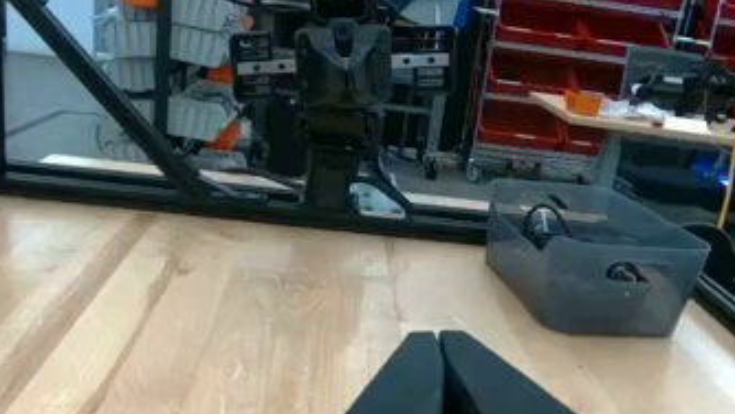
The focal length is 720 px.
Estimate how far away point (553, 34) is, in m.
4.022
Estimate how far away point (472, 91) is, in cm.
417.1
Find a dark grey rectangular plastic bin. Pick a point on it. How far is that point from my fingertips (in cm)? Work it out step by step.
Where the fingertips would meet: at (431, 358), depth ≈ 10.9 cm
Dark grey rectangular plastic bin: at (604, 285), depth ≈ 55.9 cm
Forward = object depth - fingertip depth = 55.9 - 10.9 = 45.0 cm
Right of the fingertips ≈ 17.9 cm
Down from the fingertips ≈ 2.0 cm
Straight-line distance = √(forward² + right² + down²) = √(45.0² + 17.9² + 2.0²) = 48.5 cm
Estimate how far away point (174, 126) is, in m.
2.645
